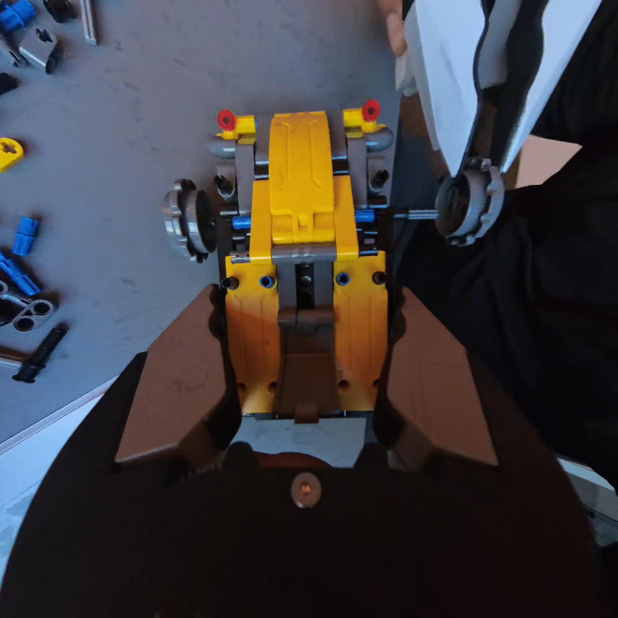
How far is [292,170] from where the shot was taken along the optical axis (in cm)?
10.2

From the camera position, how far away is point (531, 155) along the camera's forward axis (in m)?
2.036

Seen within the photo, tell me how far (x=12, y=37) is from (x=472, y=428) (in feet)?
0.718

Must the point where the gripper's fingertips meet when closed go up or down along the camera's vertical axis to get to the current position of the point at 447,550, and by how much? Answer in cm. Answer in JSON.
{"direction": "down", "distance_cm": 5.5}

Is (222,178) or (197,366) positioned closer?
(197,366)

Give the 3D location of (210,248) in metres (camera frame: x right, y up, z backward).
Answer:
(-0.049, 0.030, -0.129)

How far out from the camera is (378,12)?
0.221 m

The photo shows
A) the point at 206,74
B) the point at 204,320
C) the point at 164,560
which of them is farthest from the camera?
the point at 206,74

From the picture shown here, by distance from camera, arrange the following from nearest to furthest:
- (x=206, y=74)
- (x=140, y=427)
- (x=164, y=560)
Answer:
(x=164, y=560) → (x=140, y=427) → (x=206, y=74)

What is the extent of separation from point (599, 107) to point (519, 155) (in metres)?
2.514

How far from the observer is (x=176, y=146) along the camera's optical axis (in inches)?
5.58

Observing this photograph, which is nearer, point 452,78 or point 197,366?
point 197,366

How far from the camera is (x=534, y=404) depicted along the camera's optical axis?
0.288 metres

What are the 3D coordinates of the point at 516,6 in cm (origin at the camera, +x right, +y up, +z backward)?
(8.9, 12.9, -11.1)

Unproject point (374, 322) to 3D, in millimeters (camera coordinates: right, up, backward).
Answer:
(29, -6, -114)

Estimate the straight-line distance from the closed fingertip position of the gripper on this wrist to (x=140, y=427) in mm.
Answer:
107

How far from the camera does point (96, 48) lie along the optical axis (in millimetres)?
121

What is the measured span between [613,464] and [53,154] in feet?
1.542

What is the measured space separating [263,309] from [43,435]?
0.115m

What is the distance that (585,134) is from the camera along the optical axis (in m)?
0.304

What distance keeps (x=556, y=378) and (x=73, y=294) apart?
40.1 centimetres

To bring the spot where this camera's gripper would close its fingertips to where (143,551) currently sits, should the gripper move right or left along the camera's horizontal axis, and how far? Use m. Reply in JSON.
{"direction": "left", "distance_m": 0.027}

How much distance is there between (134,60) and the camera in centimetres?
12.9

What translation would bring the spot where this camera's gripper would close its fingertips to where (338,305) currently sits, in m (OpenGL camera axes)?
(0.013, -0.013, 0.039)

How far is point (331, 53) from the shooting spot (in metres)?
0.196

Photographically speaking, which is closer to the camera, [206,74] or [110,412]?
[110,412]

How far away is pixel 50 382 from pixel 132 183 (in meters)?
0.101
